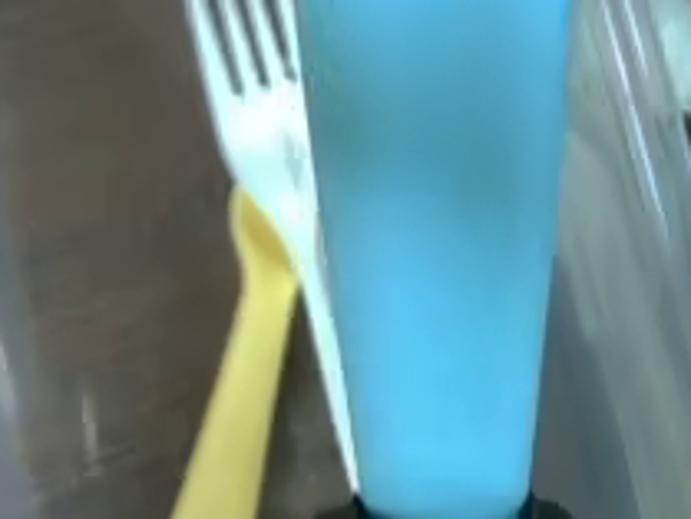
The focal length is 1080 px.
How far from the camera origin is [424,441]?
8.6cm

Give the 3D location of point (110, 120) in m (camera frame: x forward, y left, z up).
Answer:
(0.260, 0.055, 0.033)

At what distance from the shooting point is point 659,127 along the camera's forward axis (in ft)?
0.91

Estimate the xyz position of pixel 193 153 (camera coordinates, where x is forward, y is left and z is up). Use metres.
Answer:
(0.263, 0.036, 0.026)

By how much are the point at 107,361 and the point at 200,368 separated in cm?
2.1

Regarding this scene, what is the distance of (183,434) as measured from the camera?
26.2 cm

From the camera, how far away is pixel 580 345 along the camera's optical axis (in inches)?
10.80

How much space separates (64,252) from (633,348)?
143 millimetres

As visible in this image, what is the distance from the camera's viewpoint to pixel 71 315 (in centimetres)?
25.8

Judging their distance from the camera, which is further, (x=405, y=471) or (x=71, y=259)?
(x=71, y=259)

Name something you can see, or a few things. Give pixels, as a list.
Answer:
- blue handle (428, 74)

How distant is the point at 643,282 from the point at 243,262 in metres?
0.10

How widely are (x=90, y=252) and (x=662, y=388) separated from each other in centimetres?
14.8

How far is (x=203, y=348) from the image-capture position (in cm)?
26.3

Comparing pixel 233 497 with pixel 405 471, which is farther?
pixel 233 497

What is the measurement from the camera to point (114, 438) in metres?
0.26

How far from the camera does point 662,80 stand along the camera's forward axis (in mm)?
274
